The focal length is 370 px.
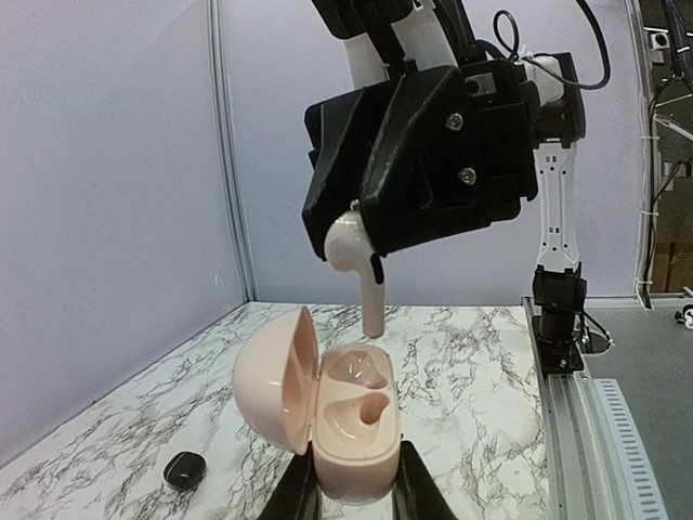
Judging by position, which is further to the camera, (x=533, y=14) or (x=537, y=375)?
(x=533, y=14)

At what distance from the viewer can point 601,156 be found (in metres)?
0.626

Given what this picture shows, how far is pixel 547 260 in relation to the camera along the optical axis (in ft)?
1.650

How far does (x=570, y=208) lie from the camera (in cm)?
45.9

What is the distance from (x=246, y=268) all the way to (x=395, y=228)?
3.148 feet

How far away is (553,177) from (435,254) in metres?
0.392

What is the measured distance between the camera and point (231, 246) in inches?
37.97

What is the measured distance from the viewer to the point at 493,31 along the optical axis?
62.7 cm

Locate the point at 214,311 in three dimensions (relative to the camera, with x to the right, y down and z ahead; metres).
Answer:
(-0.356, 0.113, 0.894)

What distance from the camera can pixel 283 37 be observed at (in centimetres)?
79.0

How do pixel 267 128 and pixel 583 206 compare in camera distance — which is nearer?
pixel 583 206

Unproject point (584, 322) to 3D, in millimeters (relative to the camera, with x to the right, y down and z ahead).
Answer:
(405, 96, 549)

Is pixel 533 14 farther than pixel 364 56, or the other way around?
pixel 533 14

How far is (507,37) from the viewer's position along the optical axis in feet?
2.040

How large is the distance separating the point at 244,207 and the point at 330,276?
309mm

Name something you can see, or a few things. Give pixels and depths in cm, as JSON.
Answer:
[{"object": "charging case", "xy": [352, 470], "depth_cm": 6.9}, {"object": "pale stemmed earbud", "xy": [370, 304], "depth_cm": 9.7}, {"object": "table", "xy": [475, 412], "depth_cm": 43.4}]

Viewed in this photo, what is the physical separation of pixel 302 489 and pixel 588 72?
0.854m

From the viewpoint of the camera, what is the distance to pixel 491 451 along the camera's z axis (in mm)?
362
